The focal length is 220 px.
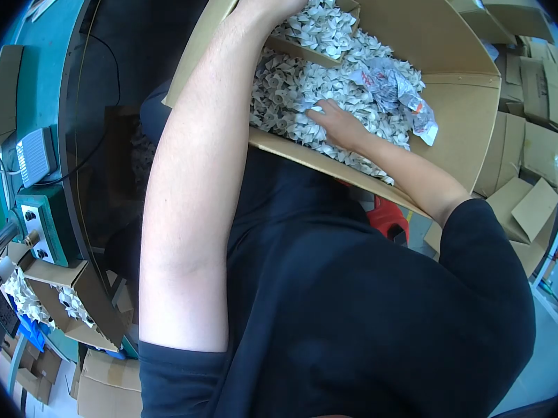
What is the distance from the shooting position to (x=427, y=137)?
43.3 cm

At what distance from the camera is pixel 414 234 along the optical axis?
1289 mm

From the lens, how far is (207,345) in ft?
0.514

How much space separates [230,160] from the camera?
17.4 cm

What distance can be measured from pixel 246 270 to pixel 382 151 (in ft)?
1.090

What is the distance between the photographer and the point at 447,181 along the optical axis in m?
0.279

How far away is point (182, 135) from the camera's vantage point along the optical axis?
15.2cm

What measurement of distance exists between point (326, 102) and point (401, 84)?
0.643 ft

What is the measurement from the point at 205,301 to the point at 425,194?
0.365 metres

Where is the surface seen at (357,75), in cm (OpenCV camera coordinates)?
(18.7, -32.2, 42.0)

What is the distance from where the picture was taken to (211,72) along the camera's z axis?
146mm

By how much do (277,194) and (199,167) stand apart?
23.4 cm

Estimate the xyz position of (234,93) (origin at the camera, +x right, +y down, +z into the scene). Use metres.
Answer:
(-0.037, -0.096, 0.158)

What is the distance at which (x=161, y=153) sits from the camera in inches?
6.11

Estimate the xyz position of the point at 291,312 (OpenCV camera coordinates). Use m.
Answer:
(0.012, 0.105, 0.201)

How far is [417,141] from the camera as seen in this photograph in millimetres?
504
